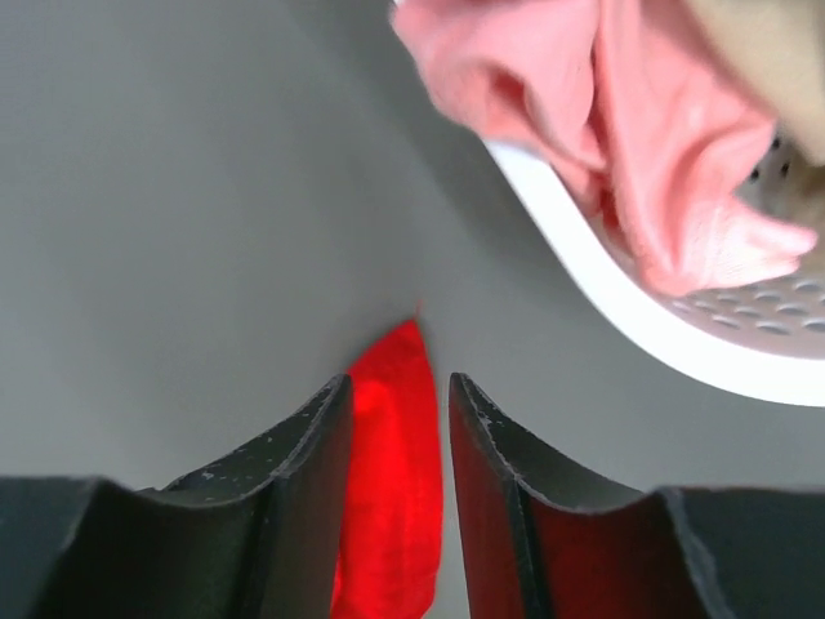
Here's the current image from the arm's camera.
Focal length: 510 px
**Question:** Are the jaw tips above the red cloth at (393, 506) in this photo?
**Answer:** yes

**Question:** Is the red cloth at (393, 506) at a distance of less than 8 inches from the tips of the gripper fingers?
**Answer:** yes

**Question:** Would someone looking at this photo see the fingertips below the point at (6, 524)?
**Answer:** no

